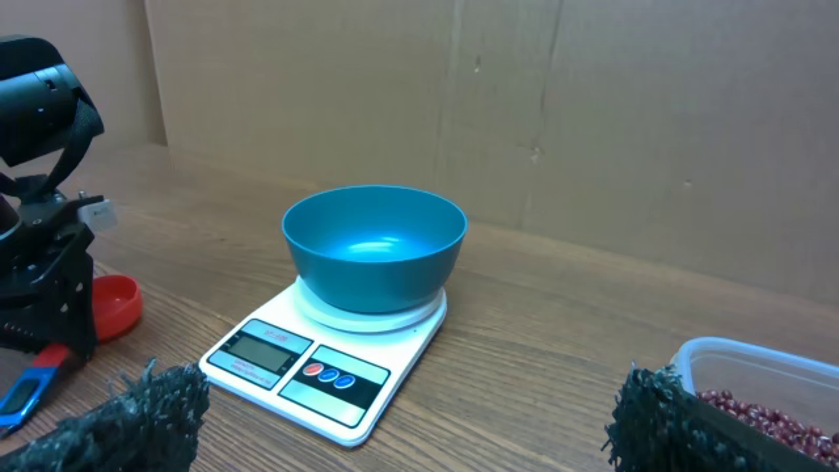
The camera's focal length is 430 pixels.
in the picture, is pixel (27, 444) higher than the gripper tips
No

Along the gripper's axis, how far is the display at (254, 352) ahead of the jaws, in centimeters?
20.1 cm

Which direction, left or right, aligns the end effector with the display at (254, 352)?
Left

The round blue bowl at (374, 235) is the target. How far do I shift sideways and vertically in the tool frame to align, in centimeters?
Left 4.8 cm; down 12.4 cm

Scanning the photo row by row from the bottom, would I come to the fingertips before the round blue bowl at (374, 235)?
Yes

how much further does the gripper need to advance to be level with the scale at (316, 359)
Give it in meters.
0.193 m

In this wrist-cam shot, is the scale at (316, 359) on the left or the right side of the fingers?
Left

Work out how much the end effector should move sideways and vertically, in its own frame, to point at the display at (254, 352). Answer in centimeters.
Left 13.2 cm; down 15.9 cm

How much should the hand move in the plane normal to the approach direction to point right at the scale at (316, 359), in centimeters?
Left 8.0 cm; down 16.0 cm

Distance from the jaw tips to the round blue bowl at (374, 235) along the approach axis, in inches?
13.9 in

